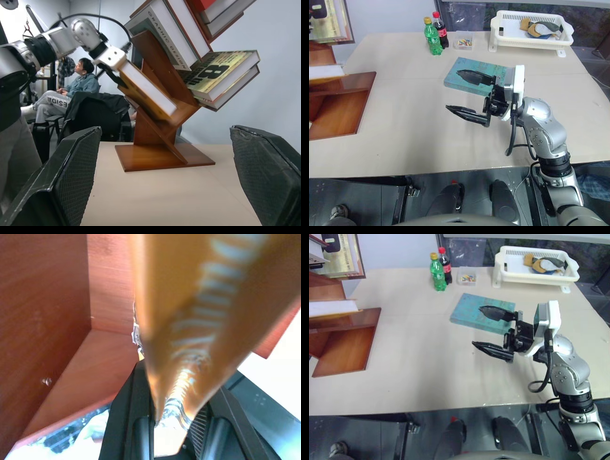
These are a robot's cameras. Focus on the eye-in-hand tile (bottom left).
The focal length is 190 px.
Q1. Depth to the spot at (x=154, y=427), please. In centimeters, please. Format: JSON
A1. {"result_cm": 7}

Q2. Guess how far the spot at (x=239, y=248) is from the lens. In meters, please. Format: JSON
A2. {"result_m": 0.07}

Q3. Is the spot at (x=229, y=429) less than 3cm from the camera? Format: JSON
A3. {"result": false}

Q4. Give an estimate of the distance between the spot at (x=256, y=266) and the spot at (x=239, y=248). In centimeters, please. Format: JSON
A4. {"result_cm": 1}

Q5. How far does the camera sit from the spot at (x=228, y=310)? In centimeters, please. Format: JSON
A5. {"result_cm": 8}

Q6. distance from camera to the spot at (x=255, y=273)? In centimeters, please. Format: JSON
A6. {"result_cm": 8}

